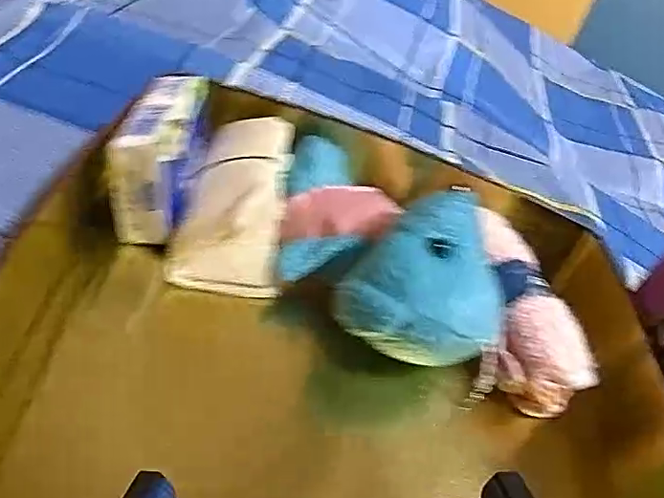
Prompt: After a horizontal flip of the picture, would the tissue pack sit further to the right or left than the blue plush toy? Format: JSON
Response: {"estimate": "right"}

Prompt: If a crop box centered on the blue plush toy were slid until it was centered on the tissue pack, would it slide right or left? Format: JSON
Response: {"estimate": "left"}

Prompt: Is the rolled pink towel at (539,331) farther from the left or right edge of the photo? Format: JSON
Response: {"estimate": "left"}

